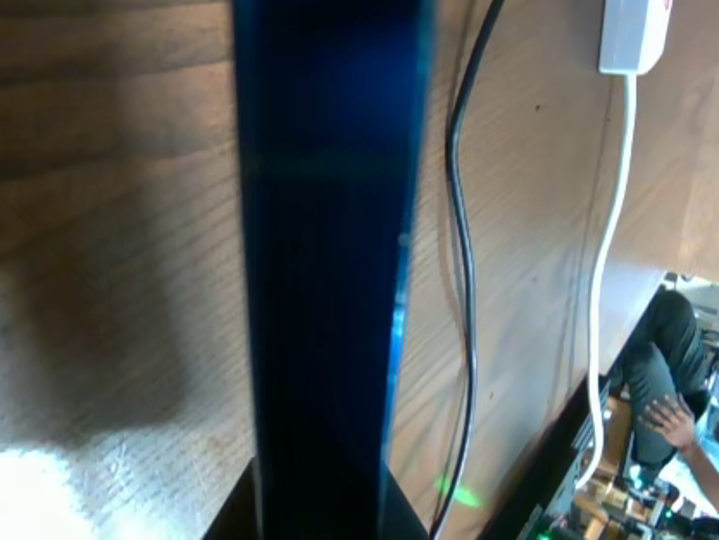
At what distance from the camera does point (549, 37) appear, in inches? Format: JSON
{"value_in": 11.7}
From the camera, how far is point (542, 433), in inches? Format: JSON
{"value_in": 19.9}
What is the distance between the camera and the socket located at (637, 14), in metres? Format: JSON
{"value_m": 0.337}
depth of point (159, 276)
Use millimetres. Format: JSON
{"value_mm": 143}
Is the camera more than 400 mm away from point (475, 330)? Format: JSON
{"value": false}
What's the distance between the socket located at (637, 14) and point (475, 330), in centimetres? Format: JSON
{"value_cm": 20.9}
